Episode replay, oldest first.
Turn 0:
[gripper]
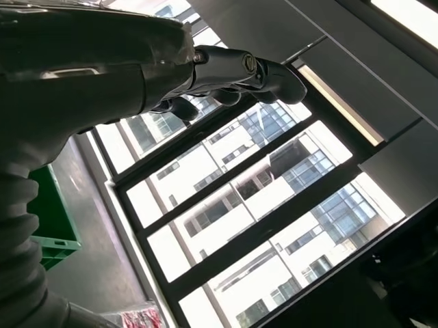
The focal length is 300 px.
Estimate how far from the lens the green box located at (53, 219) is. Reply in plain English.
Roughly 532 mm.

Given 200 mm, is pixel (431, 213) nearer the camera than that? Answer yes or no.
no

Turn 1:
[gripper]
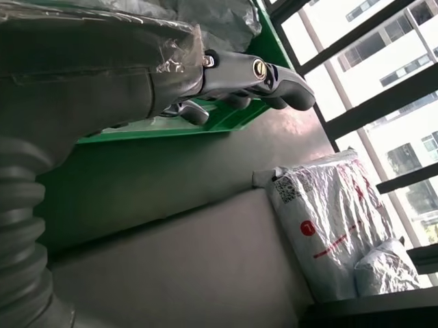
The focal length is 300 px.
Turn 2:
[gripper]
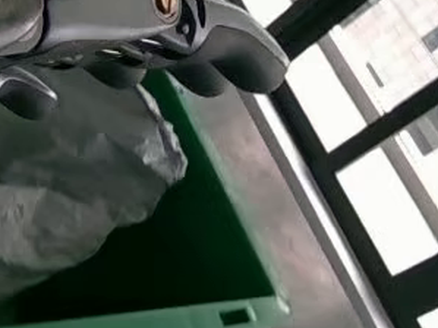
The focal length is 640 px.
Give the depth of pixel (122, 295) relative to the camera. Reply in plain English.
Pixel (122, 295) sits about 371 mm away.

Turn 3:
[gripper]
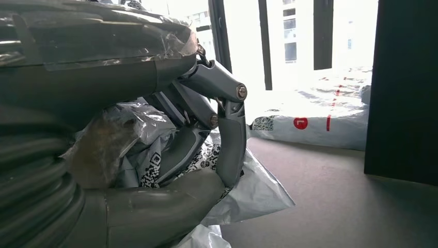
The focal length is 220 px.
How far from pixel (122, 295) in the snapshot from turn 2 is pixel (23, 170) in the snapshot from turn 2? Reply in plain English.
It's about 109 mm.

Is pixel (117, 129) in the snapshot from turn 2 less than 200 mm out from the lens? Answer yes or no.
no

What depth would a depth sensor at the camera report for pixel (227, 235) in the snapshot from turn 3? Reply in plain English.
Approximately 174 mm.

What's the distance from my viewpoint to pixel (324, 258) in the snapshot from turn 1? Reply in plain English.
370 mm from the camera.

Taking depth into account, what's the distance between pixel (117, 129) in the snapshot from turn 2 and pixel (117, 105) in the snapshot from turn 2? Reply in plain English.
Straight line: 12 mm.

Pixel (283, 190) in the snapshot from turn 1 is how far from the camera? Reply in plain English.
Close to 395 mm.

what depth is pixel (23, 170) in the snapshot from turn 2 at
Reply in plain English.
Its depth is about 301 mm.

